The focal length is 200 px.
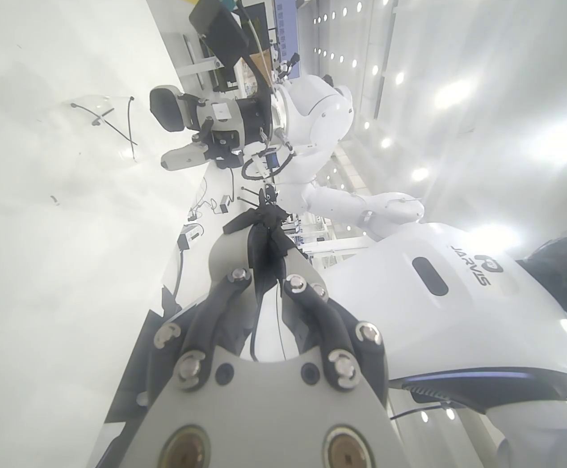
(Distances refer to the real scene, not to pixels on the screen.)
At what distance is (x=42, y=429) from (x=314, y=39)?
7.768m

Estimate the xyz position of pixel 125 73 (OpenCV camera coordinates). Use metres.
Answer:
(-0.303, -0.307, 0.360)

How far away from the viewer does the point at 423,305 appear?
318mm

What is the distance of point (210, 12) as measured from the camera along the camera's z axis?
0.167 meters

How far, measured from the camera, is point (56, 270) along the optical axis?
8.53 inches

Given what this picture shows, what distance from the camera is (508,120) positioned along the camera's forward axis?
9.791 ft

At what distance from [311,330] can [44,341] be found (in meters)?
0.301

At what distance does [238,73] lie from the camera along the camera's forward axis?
164.6 centimetres

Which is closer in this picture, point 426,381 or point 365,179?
point 426,381

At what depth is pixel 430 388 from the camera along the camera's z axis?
1.023ft

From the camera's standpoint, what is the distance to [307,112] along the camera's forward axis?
29.3cm

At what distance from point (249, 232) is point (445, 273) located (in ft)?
1.120

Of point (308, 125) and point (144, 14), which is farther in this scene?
point (144, 14)

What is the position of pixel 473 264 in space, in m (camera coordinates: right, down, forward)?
(0.282, 0.045, 0.315)

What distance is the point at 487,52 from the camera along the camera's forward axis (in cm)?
300.1

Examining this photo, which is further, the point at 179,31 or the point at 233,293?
the point at 179,31

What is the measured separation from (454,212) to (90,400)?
5100 millimetres
